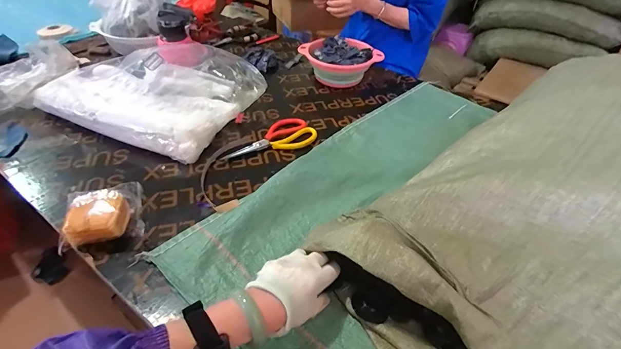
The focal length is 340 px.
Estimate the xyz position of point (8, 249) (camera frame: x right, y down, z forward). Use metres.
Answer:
(-1.213, 0.302, 1.363)

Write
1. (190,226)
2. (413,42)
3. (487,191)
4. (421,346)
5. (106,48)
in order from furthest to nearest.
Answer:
(413,42), (106,48), (190,226), (487,191), (421,346)

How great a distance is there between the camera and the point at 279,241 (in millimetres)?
545

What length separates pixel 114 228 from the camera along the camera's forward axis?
0.505 m

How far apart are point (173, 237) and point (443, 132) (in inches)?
23.98

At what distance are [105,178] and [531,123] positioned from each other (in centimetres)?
74.8

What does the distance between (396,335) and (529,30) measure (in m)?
2.402

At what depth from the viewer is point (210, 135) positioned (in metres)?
0.692

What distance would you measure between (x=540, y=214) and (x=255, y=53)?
82.5 centimetres

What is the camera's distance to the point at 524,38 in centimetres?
212.9

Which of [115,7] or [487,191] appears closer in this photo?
[487,191]

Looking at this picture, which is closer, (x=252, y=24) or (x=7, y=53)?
(x=7, y=53)

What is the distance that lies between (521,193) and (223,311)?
0.419 meters

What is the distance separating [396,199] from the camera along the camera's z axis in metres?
0.525

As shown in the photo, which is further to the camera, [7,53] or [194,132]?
[7,53]

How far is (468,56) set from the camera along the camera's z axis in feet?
7.682

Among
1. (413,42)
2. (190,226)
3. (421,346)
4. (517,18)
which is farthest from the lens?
(517,18)

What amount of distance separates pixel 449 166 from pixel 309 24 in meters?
1.250

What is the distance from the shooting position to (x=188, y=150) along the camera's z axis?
2.164ft

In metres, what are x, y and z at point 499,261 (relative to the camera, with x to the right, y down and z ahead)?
(0.238, 0.109, 0.427)

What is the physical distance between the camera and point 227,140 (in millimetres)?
728

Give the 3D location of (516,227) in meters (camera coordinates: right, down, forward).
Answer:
(0.281, 0.072, 0.463)

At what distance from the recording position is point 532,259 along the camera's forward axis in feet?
1.407
